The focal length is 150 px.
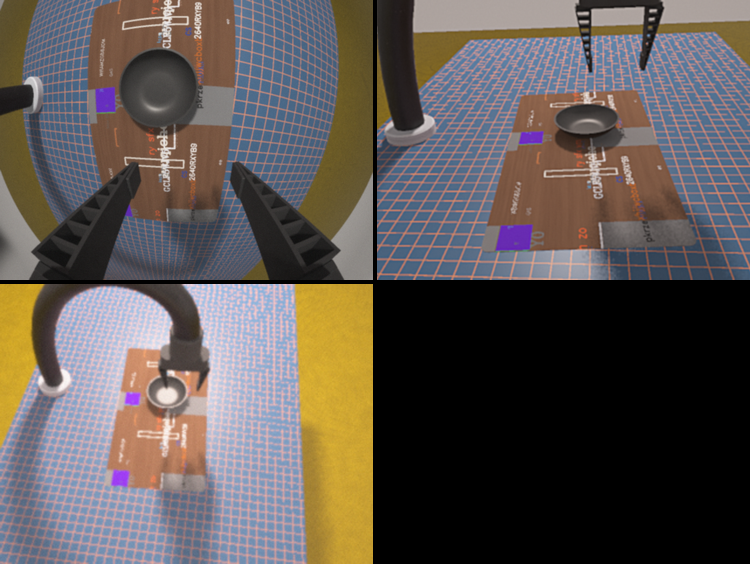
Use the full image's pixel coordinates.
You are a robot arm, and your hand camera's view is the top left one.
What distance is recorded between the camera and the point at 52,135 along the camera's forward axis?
0.826 feet

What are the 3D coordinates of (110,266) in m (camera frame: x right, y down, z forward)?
(-0.344, 0.571, 0.444)

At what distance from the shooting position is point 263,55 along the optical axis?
203 millimetres

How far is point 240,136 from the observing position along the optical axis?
248 mm

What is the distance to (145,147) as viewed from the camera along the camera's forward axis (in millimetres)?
256

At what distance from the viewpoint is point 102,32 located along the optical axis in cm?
19.0

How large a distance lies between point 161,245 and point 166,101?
1.258 ft

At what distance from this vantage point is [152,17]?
0.185 meters

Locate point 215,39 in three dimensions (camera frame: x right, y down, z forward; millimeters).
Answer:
(46, -160, 198)

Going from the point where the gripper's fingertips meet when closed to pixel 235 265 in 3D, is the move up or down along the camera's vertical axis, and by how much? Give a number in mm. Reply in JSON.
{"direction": "down", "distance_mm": 452}

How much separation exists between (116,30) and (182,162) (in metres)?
0.268

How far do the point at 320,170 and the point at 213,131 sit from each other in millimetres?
1993

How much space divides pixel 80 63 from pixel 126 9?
0.432 ft

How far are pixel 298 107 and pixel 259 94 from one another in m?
0.093

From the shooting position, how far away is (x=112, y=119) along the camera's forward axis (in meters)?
0.241

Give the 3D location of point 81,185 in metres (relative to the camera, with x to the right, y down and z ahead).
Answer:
(-0.256, 0.110, 0.291)

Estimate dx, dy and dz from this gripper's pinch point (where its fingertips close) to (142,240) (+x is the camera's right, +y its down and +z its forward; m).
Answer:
(-0.125, 0.261, 0.235)

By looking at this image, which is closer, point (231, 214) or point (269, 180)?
point (269, 180)

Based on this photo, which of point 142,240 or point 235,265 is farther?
point 235,265

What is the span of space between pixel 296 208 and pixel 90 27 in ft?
2.116

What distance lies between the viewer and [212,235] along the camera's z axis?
0.332 meters

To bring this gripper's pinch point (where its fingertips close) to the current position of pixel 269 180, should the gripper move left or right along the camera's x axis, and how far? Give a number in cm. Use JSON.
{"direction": "right", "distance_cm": 17.8}

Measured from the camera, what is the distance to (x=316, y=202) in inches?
59.17

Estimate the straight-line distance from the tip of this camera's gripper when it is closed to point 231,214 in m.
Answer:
0.266

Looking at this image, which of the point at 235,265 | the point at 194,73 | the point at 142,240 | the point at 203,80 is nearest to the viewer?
the point at 194,73

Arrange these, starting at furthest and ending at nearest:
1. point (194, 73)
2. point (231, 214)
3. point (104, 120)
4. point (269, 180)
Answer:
point (231, 214), point (269, 180), point (104, 120), point (194, 73)
